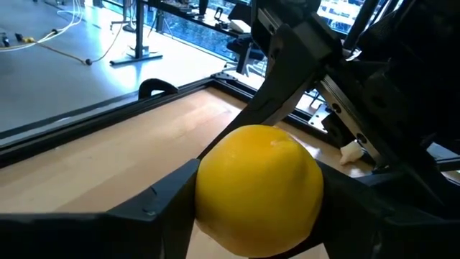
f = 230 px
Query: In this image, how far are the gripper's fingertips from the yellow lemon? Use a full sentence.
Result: The gap between the jaw tips and the yellow lemon is about 3.4 cm.
